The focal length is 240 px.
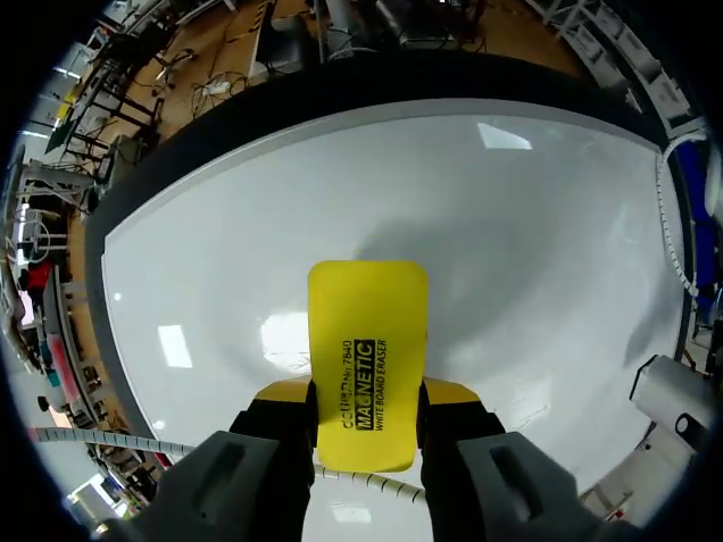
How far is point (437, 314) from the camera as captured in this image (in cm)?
14.5

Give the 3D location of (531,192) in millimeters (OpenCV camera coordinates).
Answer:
(121, -57, 133)

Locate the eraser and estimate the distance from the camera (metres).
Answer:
(367, 339), 0.087 metres

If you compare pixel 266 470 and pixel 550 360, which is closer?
pixel 266 470

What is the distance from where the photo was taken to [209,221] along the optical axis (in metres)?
0.160

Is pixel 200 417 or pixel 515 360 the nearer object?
pixel 515 360

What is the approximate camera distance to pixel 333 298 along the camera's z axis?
3.48 inches

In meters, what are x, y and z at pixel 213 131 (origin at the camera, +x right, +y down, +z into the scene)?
(-0.135, -0.127, 0.159)

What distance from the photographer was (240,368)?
0.162 metres

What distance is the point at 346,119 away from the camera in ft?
0.478

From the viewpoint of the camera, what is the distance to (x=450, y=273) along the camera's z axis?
0.143 metres

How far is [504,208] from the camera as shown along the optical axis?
0.136 meters

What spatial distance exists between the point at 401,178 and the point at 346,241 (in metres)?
0.054

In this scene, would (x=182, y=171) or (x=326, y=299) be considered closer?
(x=326, y=299)

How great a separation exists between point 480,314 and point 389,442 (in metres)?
0.099

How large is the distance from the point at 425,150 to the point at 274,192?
0.106 meters

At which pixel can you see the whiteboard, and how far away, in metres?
[532,224], 0.134 metres

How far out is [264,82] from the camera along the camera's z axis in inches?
6.03

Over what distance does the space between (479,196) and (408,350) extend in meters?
0.112
